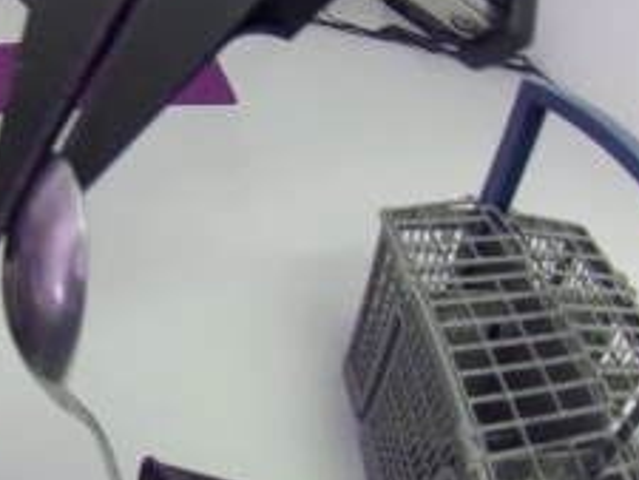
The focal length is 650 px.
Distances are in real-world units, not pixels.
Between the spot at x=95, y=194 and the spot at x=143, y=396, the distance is 23 centimetres.
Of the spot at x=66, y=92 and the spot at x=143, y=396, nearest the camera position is the spot at x=66, y=92.
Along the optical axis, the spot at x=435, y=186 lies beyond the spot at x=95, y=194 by 12 centimetres.
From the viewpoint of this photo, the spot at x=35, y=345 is 8 centimetres away.
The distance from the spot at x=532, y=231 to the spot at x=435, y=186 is 28 centimetres.
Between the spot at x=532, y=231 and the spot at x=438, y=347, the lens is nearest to the spot at x=438, y=347.
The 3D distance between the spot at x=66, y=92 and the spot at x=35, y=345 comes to 4 centimetres.
